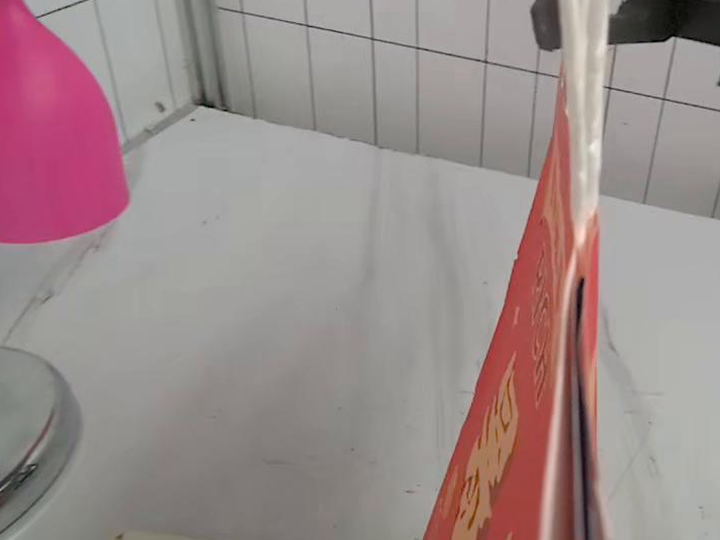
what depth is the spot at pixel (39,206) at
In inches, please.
Around 16.8 inches.

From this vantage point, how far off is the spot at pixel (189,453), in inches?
Around 18.8 inches.

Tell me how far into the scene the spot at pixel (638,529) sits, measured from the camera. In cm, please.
Around 40.2 centimeters.

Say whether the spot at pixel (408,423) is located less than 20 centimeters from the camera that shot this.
No.

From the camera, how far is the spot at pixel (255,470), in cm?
Around 46.2 centimeters.

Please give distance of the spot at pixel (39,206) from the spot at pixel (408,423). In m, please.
Around 0.245 meters.

